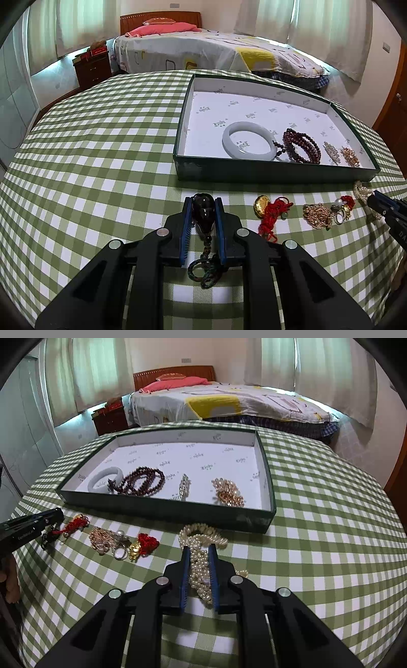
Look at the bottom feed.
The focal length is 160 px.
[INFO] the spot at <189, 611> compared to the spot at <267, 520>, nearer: The spot at <189, 611>
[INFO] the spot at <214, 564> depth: 9 cm
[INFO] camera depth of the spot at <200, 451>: 27 cm
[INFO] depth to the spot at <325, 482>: 20 cm
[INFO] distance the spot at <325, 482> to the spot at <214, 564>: 25 cm
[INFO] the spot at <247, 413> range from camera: 51 cm
